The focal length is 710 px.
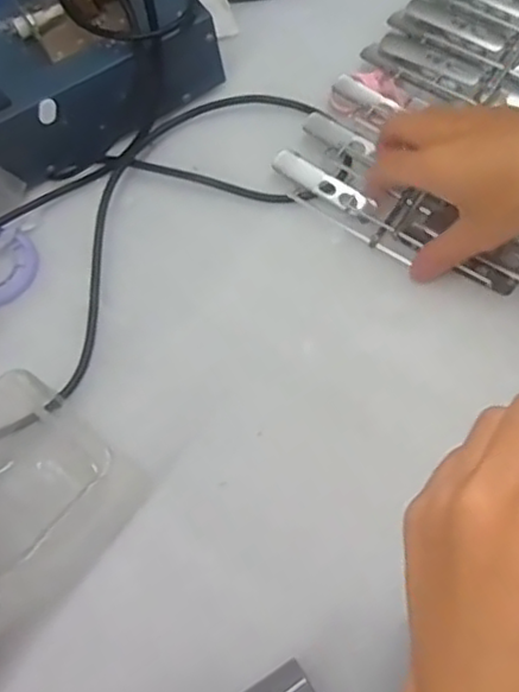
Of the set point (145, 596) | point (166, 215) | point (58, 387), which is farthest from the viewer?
point (166, 215)

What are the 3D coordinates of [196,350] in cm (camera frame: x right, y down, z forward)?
(-3.8, 0.2, 44.8)

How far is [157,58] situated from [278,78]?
9.5 cm

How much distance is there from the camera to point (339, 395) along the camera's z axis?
42.8cm

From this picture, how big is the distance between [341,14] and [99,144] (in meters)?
0.213

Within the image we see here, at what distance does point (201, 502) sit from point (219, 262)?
6.03 inches

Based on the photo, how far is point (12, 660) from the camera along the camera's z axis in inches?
14.78

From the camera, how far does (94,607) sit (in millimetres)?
385

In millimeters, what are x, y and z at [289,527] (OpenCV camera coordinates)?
(17, 100, 408)

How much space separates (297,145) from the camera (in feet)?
1.588

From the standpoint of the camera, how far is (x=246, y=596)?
15.50 inches

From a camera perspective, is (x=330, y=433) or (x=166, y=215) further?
(x=166, y=215)

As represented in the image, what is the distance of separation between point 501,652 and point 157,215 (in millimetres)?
352

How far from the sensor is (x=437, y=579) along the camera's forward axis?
0.238m

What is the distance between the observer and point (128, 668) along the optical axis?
370 millimetres

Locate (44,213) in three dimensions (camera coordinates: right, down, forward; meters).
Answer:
(-0.147, -0.092, 0.492)

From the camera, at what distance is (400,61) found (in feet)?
1.626

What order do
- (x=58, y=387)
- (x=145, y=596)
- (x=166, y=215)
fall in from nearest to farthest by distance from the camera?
(x=145, y=596), (x=58, y=387), (x=166, y=215)

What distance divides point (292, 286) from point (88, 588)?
0.207 meters

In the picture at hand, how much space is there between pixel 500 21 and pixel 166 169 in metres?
0.267

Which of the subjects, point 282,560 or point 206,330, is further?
point 206,330

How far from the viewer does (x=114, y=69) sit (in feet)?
1.490
